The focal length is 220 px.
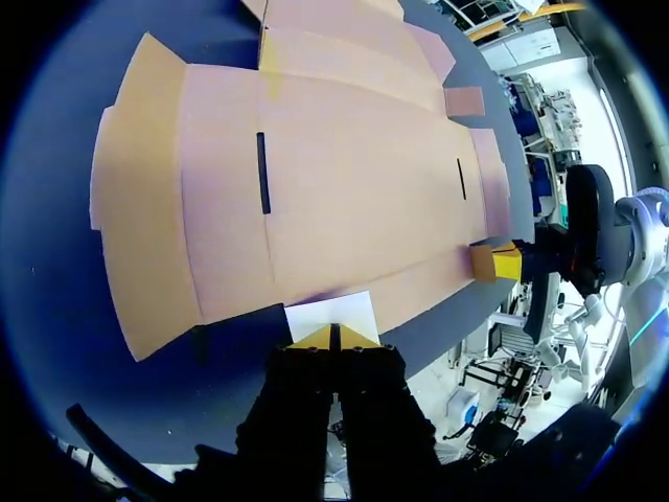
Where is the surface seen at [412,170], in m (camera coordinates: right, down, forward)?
(0.057, -0.056, 0.152)

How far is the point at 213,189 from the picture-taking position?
0.297 ft

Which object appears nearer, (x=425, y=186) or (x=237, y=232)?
(x=237, y=232)

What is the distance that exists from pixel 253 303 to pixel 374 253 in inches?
2.99

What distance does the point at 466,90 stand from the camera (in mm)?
158

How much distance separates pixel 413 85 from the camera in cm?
16.1

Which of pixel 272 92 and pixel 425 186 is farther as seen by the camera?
pixel 425 186

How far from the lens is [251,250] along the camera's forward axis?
99 millimetres

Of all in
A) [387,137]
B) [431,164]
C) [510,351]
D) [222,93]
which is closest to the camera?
[222,93]

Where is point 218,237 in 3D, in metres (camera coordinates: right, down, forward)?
(-0.054, -0.003, 0.092)

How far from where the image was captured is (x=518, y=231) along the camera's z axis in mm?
313

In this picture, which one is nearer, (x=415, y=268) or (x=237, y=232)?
(x=237, y=232)

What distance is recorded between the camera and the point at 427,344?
6.57 inches

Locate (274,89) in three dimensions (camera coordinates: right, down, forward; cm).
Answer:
(-3.6, -9.0, 10.1)

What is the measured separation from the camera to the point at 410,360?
15.7cm

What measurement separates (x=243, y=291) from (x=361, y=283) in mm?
67

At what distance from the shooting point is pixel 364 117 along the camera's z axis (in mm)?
132

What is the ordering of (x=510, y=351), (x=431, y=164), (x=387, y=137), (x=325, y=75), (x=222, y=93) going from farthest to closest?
1. (x=510, y=351)
2. (x=431, y=164)
3. (x=387, y=137)
4. (x=325, y=75)
5. (x=222, y=93)

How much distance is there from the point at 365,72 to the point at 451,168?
0.116 meters

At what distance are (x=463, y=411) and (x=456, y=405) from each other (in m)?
0.118

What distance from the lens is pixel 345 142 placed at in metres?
0.124

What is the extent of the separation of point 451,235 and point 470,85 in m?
0.299

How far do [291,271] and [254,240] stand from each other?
0.024 meters
